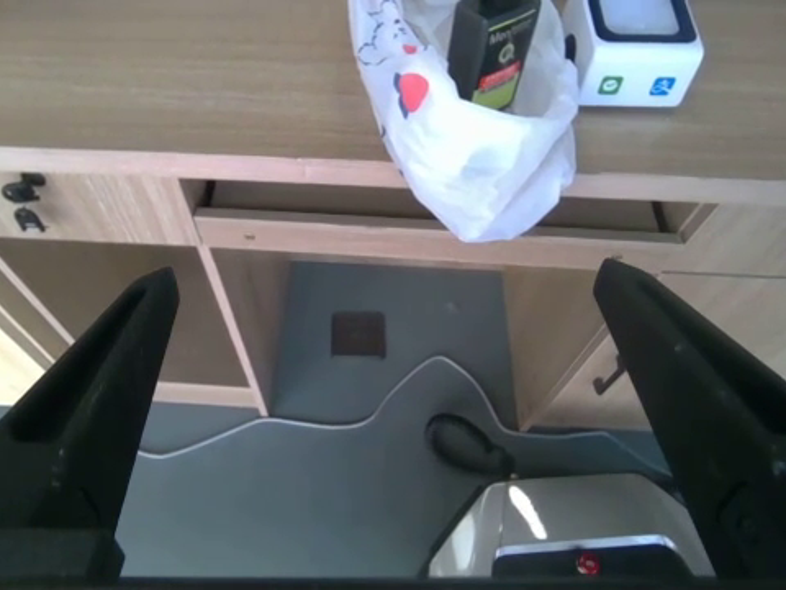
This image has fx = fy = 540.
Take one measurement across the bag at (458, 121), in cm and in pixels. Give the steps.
Real size ≈ 14.5 cm
Opposite edges: (379, 121), (570, 121)
Size in the image = 570 - 379 = 191 px
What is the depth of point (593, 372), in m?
0.783
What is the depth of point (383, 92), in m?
0.373
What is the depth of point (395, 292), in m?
1.222
